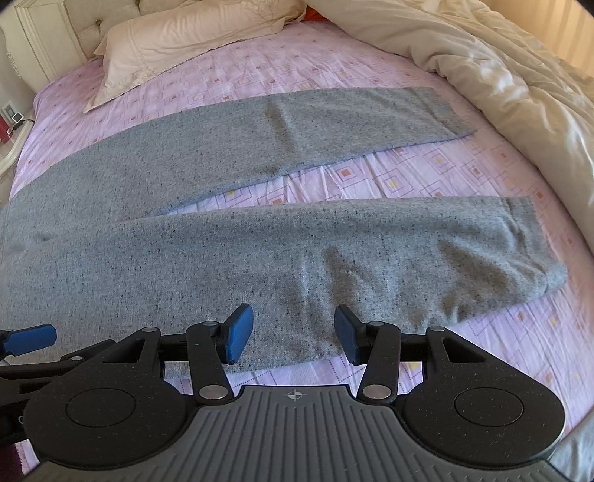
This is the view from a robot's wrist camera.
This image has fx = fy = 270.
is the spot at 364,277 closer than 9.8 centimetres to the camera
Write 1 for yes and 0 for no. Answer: 0
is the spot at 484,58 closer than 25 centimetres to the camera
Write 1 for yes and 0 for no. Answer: 0
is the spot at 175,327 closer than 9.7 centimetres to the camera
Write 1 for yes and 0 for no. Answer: 0
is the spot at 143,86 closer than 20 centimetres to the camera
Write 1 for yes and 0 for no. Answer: 0
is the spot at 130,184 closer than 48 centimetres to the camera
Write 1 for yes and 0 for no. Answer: 1
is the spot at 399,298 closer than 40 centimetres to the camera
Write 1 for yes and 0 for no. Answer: 1
